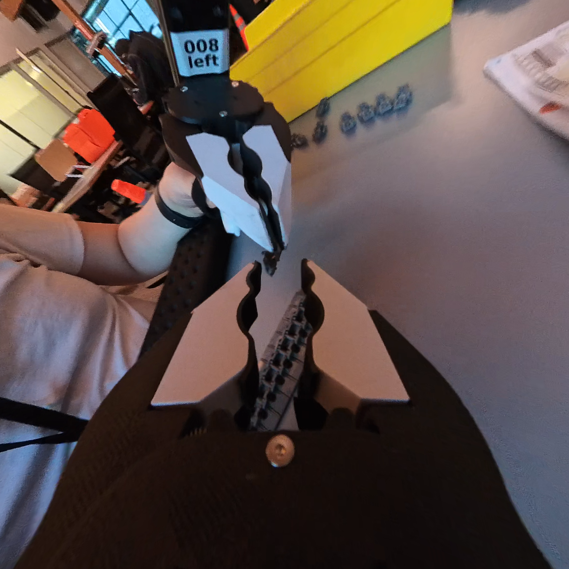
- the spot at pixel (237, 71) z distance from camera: 31.9 cm
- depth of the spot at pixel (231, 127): 18.1 cm
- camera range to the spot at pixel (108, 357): 29.0 cm
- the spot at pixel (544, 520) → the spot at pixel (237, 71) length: 46.6 cm
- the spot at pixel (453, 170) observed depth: 18.1 cm
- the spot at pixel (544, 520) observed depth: 8.8 cm
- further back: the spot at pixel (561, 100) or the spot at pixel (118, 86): The spot at pixel (118, 86)
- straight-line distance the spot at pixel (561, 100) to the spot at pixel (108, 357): 46.1 cm
